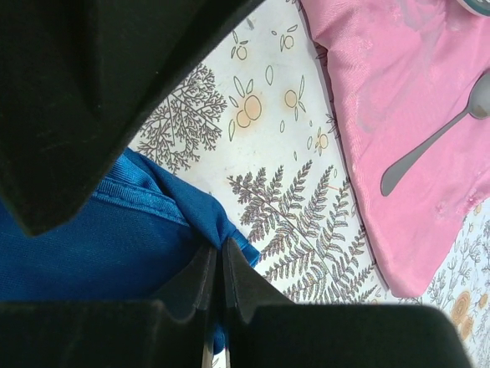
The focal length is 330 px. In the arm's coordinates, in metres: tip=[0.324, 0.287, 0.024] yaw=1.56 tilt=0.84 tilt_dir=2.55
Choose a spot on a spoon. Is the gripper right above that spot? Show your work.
Spoon: at (476, 105)
Where the gripper would land: (207, 239)
Gap right in the picture: about 0.229 m
Gap up in the picture: about 0.072 m
Picture right, in the arm's axes = (cos(yaw), sin(yaw)) = (cos(1.56), sin(1.56)) = (0.011, 1.000)
Picture up, in the arm's axes = (-sin(yaw), cos(yaw)) = (-1.000, 0.011)
Move = gap right * picture right + gap up * picture up = 0.229 * (0.011, 1.000) + 0.072 * (-1.000, 0.011) = (-0.069, 0.230) m
New position = tip + move = (0.324, 0.287) + (-0.069, 0.230) = (0.255, 0.517) m
Distance to move = sqrt((-0.069)^2 + 0.230^2) = 0.240 m
Lined up (within 0.02 m)? 0.240 >= 0.02, so no
